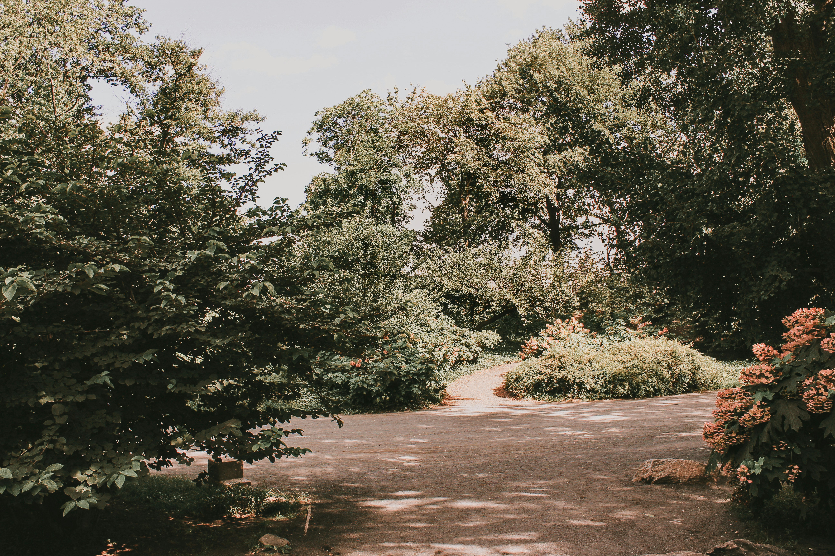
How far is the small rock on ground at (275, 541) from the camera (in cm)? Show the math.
Edge pixels: (260, 538), (288, 543)
Actual size ≈ 22.3 cm
Size in the image = sqrt((288 - 260)^2 + (543 - 538)^2) = 28 px
Focal length ≈ 500 px
Depth = focal length * actual size / size in the image = 500 * 22.3 / 28 = 398.2 cm
